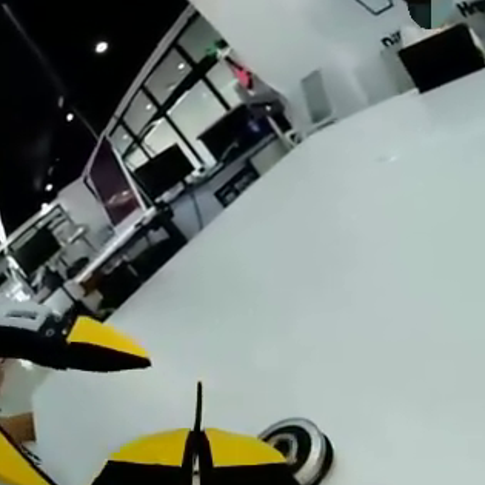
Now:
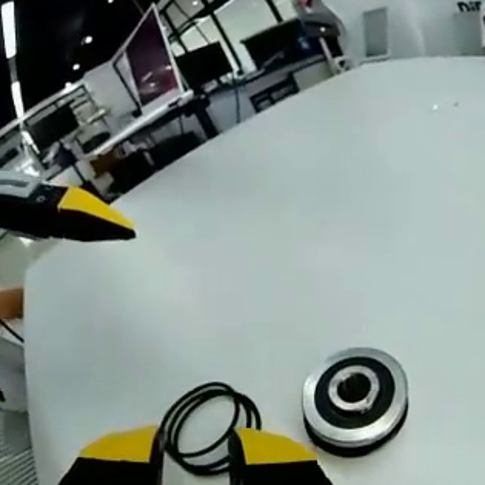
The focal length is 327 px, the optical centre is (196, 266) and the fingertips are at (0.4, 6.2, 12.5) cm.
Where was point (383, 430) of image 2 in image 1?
[306, 475]
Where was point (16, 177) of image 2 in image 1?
[24, 308]
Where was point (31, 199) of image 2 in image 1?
[41, 332]
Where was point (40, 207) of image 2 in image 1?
[51, 340]
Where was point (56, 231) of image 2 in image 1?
[73, 364]
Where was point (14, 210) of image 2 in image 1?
[28, 342]
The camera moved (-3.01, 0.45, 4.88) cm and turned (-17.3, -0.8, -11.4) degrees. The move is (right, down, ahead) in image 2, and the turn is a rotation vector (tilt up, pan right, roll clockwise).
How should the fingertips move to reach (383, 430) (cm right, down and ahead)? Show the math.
Match in image 1: (306, 475)
Lens distortion: too large to triangulate
Depth ~ 8.9 cm
Right of the camera ~ 6.4 cm
Down from the camera ~ 5.7 cm
From the fingertips = (right, down, depth) - fingertips = (6.4, 5.7, 8.9) - (0.4, 6.2, 12.5) = (6.0, -0.5, -3.6) cm
Between the fingers? no
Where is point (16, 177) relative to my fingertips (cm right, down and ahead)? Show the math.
Match in image 1: (24, 308)
Lens distortion: too large to triangulate
Depth ~ 18.1 cm
Right of the camera ~ -11.6 cm
Down from the camera ~ -5.7 cm
From the fingertips = (right, down, depth) - fingertips = (-11.6, -5.7, 18.1) - (0.4, 6.2, 12.5) = (-12.0, -11.9, 5.6) cm
Between the fingers? no
